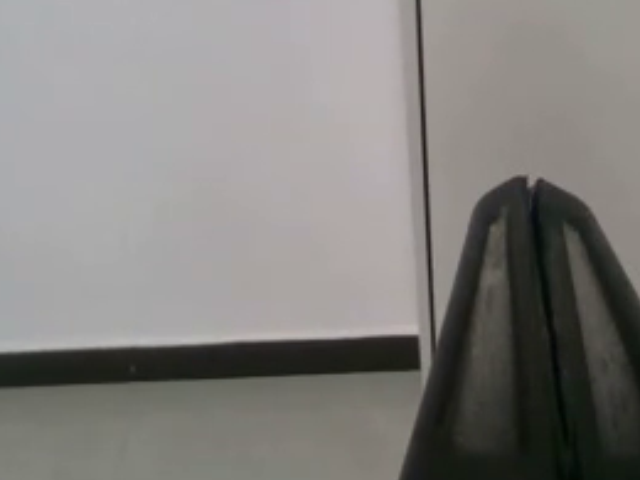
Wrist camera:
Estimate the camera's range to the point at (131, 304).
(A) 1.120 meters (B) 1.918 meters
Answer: A
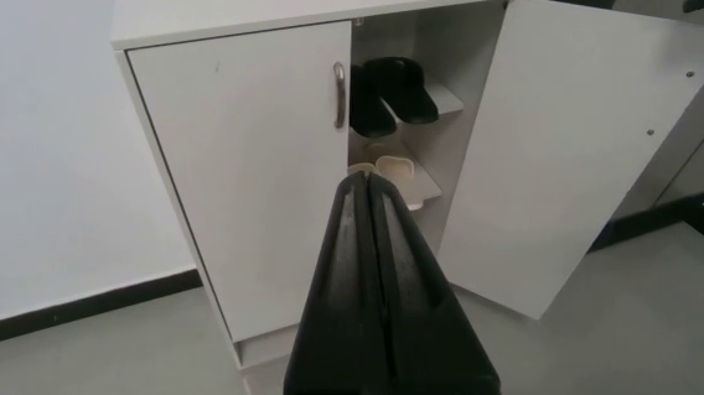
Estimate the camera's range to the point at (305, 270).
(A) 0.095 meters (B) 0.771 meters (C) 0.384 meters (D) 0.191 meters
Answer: B
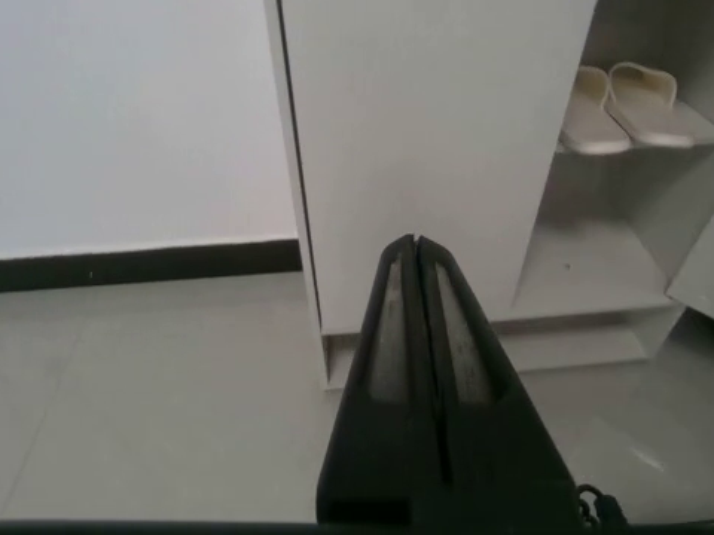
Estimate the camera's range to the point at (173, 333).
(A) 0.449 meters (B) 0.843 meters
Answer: B
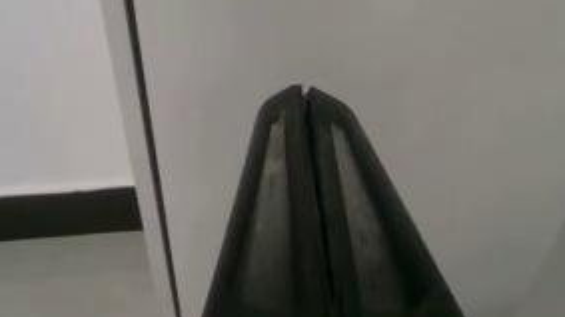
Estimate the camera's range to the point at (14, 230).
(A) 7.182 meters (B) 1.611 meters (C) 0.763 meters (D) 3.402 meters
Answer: C
